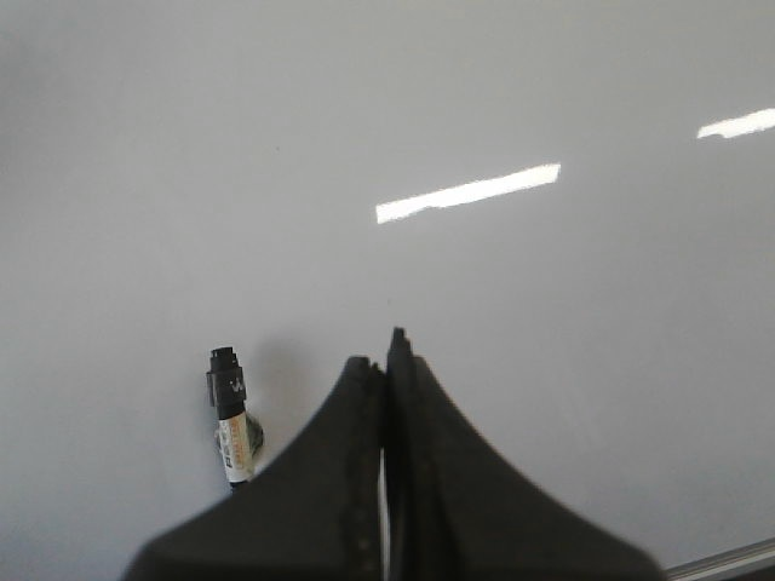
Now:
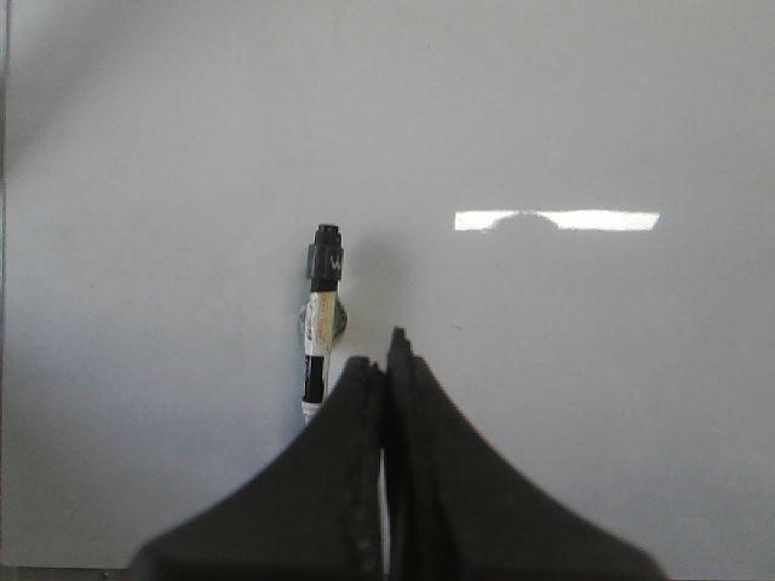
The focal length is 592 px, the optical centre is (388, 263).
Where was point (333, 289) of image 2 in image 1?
[241, 411]
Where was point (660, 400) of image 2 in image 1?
[566, 429]
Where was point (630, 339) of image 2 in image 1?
[527, 381]
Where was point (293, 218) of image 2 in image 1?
[185, 347]
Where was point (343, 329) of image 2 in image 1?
[261, 443]
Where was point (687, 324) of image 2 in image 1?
[573, 355]
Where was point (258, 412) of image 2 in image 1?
hidden
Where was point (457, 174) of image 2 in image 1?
[335, 267]
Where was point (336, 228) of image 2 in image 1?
[229, 349]
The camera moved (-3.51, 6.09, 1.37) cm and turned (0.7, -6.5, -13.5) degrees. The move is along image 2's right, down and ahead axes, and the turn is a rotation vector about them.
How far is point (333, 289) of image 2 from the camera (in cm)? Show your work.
Same point in image 1: (241, 411)
Lens distortion: small
Without the rotation = (241, 411) rotated by (-0.7, 6.5, 13.5) degrees = (279, 385)
Shift in y = 385 - 289 = 96 px
Pixels from centre = 385 - 263 = 122 px
Depth = (focal length · move down - pixels from centre · move ahead) / shift = (592 · 6.09 - 122 · 1.37) / 96 = (3605.28 - 167.14) / 96 = 3438.14 / 96 = 35.8 cm
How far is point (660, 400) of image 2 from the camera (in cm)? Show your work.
Same point in image 1: (566, 429)
Lens distortion: small
Without the rotation = (566, 429) rotated by (-0.7, 6.5, 13.5) degrees = (595, 490)
Shift in y = 490 - 400 = 90 px
Pixels from centre = 490 - 263 = 227 px
Depth = (focal length · move down - pixels from centre · move ahead) / shift = (592 · 6.09 - 227 · 1.37) / 90 = (3605.28 - 310.99) / 90 = 3294.29 / 90 = 36.6 cm
